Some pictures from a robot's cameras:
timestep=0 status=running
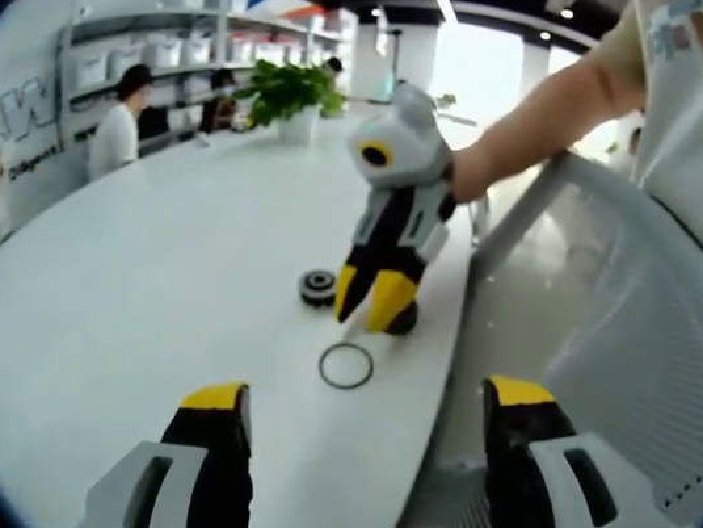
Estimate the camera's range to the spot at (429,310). roughly 10.8 inches
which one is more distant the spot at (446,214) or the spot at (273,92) the spot at (273,92)
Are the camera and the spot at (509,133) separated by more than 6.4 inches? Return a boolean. true
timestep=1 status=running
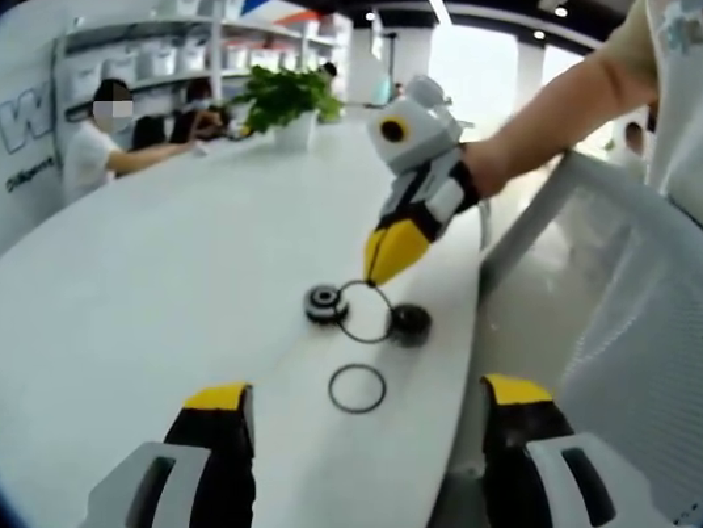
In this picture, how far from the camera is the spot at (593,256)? roughly 7.7 inches
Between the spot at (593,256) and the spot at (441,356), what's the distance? roughly 7.1 inches
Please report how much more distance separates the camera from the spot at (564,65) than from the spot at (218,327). roughly 98.4 inches
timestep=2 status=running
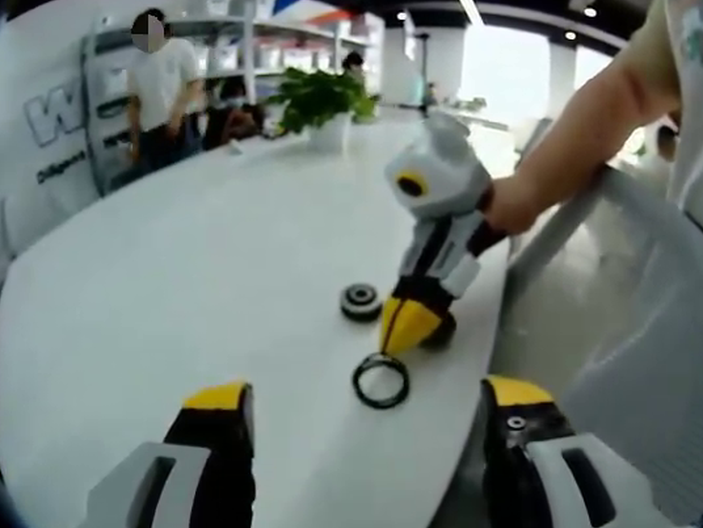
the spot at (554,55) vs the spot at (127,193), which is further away the spot at (554,55)
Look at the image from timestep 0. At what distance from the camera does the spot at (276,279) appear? roughly 12.0 inches
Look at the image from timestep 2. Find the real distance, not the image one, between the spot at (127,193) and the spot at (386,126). roughly 49.5 inches
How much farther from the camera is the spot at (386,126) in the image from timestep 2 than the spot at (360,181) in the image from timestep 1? 30.5 inches
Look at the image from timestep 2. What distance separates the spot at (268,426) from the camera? roughly 7.2 inches
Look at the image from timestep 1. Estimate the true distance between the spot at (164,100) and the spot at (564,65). roughly 225.7 inches
